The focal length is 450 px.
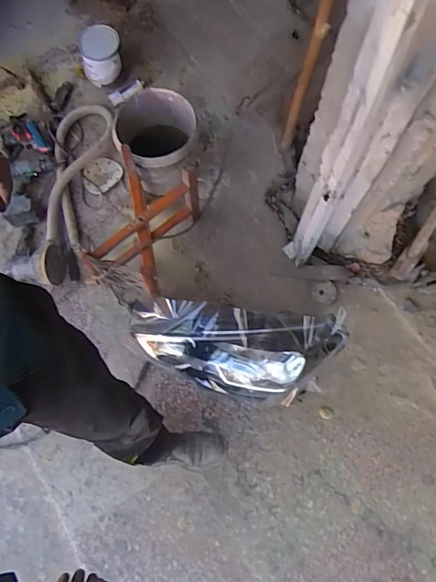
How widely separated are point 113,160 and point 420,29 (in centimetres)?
121.7

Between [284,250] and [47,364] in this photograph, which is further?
[284,250]

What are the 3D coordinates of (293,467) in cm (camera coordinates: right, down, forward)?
(22.7, 53.2, 136.0)

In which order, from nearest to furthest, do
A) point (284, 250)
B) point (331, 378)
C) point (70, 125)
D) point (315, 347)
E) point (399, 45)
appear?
1. point (399, 45)
2. point (315, 347)
3. point (331, 378)
4. point (284, 250)
5. point (70, 125)

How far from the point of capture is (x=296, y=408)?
1.407m

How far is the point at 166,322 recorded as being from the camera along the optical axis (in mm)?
1323

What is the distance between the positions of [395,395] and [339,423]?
19.9cm

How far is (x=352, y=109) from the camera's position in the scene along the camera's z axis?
927 millimetres

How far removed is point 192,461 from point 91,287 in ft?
2.199

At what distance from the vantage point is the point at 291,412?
1403 millimetres

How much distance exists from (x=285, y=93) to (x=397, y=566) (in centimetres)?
163.1

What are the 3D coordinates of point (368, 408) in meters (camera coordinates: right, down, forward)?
(0.468, 0.365, 1.404)

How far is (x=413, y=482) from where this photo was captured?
1.341 m

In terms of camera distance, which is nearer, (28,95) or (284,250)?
(284,250)

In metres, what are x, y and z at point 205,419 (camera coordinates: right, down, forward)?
(-0.039, 0.400, 1.400)

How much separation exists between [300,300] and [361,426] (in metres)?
0.441

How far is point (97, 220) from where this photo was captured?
1633 millimetres

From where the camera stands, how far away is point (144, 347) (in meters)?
1.381

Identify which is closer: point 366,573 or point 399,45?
point 399,45

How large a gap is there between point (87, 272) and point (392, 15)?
117.6 centimetres

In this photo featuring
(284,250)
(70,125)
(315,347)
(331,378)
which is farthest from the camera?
(70,125)

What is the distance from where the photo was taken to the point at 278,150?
5.215 feet

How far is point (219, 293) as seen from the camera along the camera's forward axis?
153.5cm
